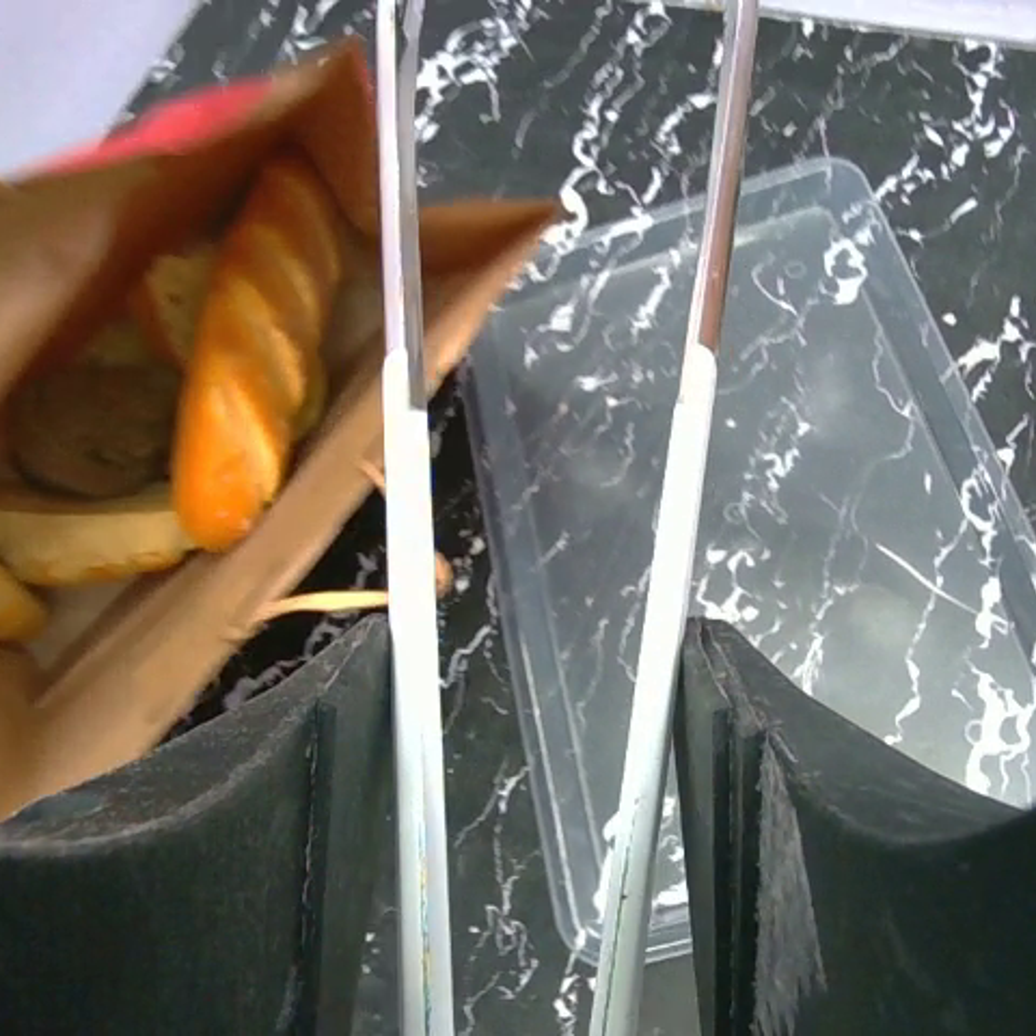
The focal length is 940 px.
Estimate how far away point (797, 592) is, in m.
0.45
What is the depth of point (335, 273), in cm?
36.7
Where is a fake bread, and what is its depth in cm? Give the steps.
Location: (251, 400)
Edge pixels: (222, 549), (300, 158)
Size in the image = √((300 - 222)² + (549 - 158)²) = 399 px
Actual size ≈ 15.0 cm
Depth = focal length · actual size / size in the image = 940 · 15.0 / 399 = 35.3 cm
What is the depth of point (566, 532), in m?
0.48
